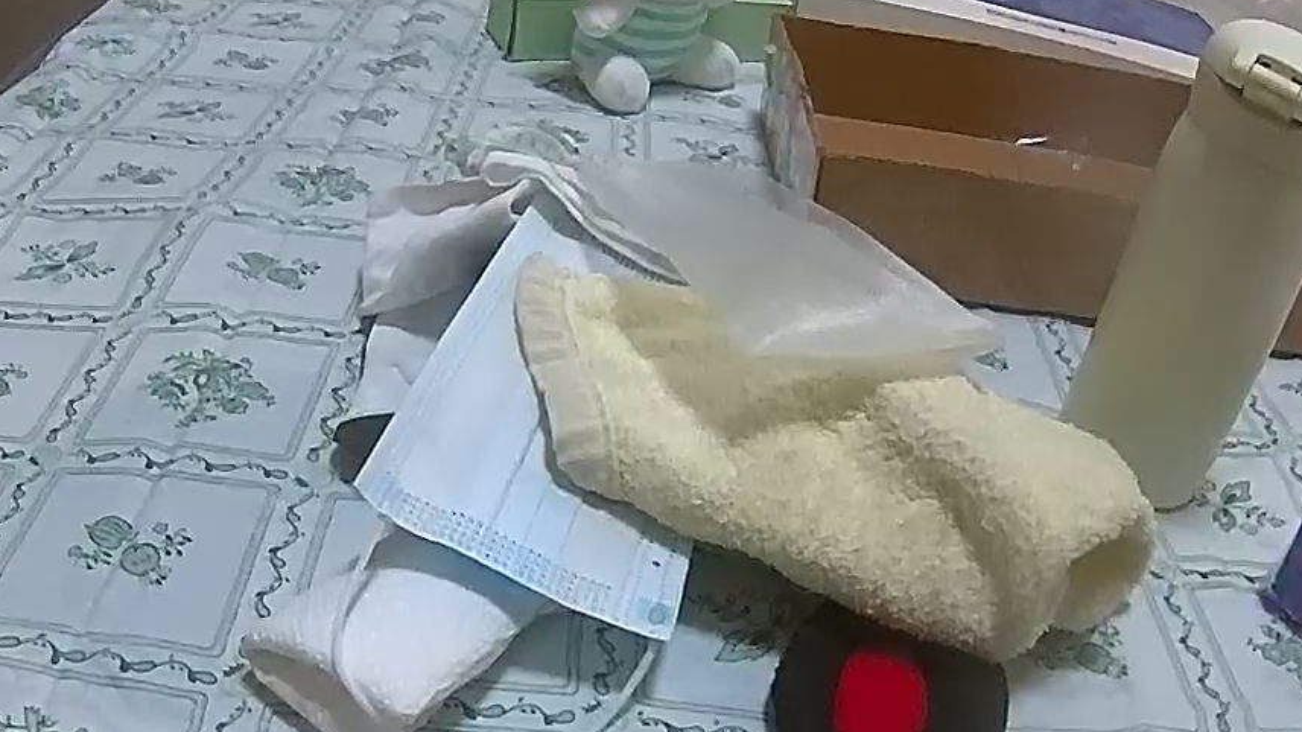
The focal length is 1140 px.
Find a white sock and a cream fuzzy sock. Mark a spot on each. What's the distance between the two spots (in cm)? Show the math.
White sock: at (374, 659), depth ≈ 27.6 cm
Cream fuzzy sock: at (860, 478), depth ≈ 31.5 cm
Difference in the image plane ≈ 13.9 cm
Depth difference = 31.5 − 27.6 = 3.9 cm
Straight-line distance = √(difference in the image plane² + depth difference²) = √(13.9² + 3.9²) = 14.4 cm
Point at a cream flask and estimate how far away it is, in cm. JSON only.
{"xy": [1206, 254], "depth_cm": 32.9}
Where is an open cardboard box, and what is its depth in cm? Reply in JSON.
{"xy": [1098, 195], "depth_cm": 43.7}
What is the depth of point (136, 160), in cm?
53.5
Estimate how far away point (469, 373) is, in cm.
33.3
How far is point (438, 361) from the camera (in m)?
0.331
